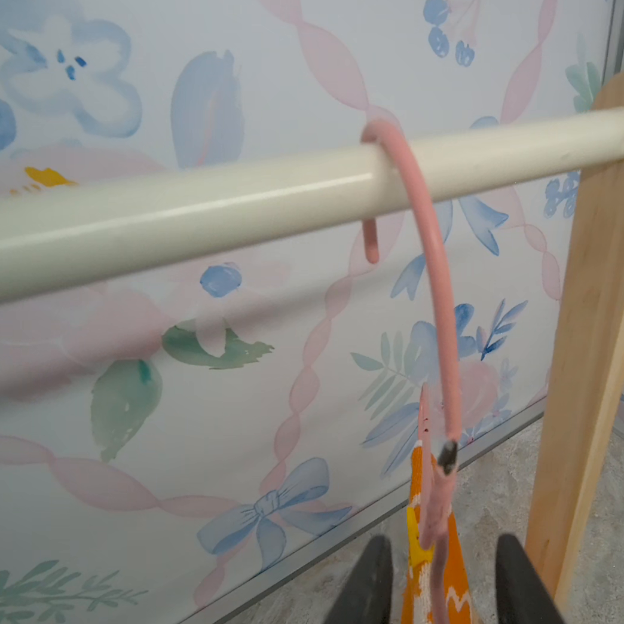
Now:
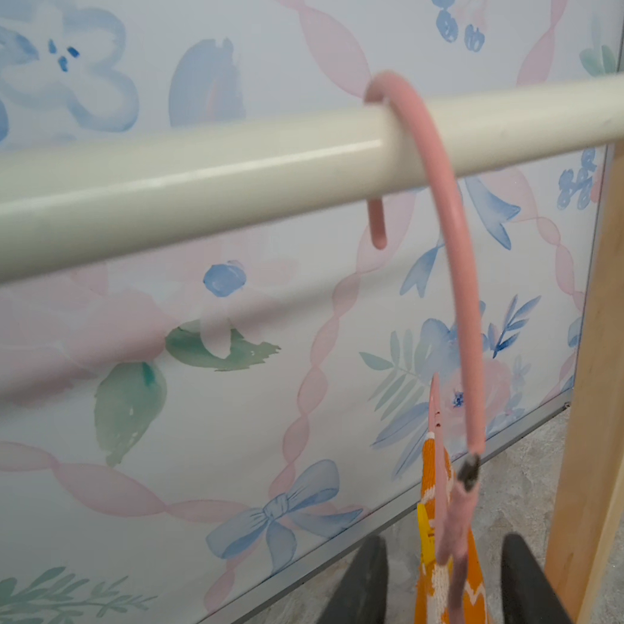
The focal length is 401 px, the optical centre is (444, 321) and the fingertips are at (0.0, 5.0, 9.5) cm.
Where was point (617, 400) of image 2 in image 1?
[583, 395]
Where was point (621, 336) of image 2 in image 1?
[586, 338]
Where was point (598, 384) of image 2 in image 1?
[567, 385]
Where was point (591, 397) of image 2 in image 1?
[561, 393]
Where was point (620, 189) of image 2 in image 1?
[586, 207]
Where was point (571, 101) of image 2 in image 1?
[535, 138]
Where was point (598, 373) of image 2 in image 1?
[568, 375]
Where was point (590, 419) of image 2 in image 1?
[560, 413]
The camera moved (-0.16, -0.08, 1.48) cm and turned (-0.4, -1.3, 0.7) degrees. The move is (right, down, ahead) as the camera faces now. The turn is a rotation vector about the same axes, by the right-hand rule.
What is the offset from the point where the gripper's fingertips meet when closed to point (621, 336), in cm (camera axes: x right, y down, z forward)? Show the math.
Match in image 1: (586, 338)
Lens distortion: small
Corrected for the turn = (586, 338) rotated by (0.4, 1.3, -0.7) degrees = (596, 334)
Parallax in x = 596 − 621 = -25 px
Pixels from centre = 596 − 444 = 152 px
Depth = (focal length × move right − pixels from centre × move ahead) / parallax = (401 × (-0.16) − 152 × 1.48) / (-25) = (-64.16 − 224.96) / (-25) = -289.12 / (-25) = 11.6 cm
Right of the camera = (x − centre x) × depth / focal length = (621 − 444) × 11.6 / 401 = 5.1 cm
Down from the camera = (y − centre y) × depth / focal length = (336 − 321) × 11.6 / 401 = 0.4 cm
From the fingertips = (right, down, depth) − fingertips = (5.1, 0.4, 11.6) − (0.0, 5.0, 9.5) = (5.1, -4.6, 2.1) cm
Is that point where the fingertips would close? no
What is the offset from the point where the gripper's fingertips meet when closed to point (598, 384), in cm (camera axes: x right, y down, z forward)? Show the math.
Match in image 1: (567, 385)
Lens distortion: small
Corrected for the turn = (567, 385) rotated by (0.4, 1.3, -0.7) degrees = (578, 381)
Parallax in x = 578 − 598 = -20 px
Pixels from centre = 578 − 444 = 134 px
Depth = (focal length × move right − pixels from centre × move ahead) / parallax = (401 × (-0.16) − 134 × 1.48) / (-20) = (-64.16 − 198.32) / (-20) = -262.48 / (-20) = 13.1 cm
Right of the camera ≈ 5.0 cm
Down from the camera ≈ 1.9 cm
From the fingertips = (right, down, depth) − fingertips = (5.0, 1.9, 13.1) − (0.0, 5.0, 9.5) = (5.0, -3.1, 3.6) cm
Is that point where the fingertips would close? no
